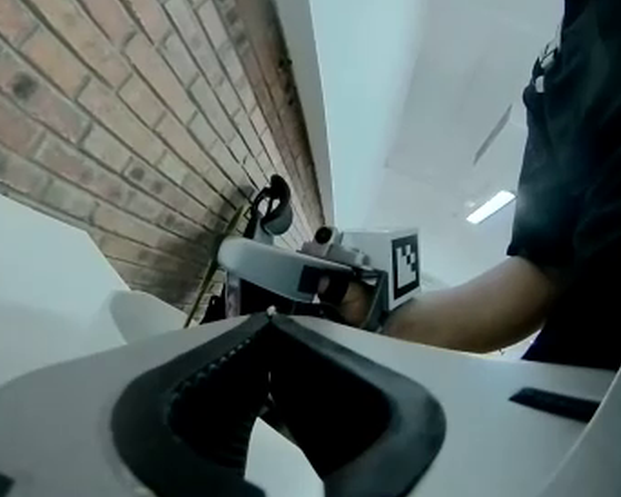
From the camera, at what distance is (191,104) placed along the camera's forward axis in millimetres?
524

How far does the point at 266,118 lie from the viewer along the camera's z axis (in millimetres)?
831

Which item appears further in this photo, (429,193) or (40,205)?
(429,193)

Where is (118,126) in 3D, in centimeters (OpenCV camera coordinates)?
(-35.6, -21.7, 39.9)

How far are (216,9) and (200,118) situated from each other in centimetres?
26.0

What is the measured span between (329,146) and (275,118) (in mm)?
307

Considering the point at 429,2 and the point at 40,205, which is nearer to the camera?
the point at 40,205

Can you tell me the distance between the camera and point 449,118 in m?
2.709

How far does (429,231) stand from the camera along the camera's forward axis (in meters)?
4.678

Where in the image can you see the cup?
[151, 312]

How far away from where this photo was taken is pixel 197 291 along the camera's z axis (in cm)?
103.6

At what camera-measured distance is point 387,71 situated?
1427 millimetres

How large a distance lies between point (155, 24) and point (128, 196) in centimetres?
36.5

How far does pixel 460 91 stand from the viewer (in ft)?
7.558

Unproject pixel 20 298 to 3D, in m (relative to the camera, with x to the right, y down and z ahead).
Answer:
(-0.302, 0.074, 0.205)

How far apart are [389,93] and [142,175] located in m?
1.817

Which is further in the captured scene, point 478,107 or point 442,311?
point 478,107

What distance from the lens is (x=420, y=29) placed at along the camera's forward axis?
175.2 cm
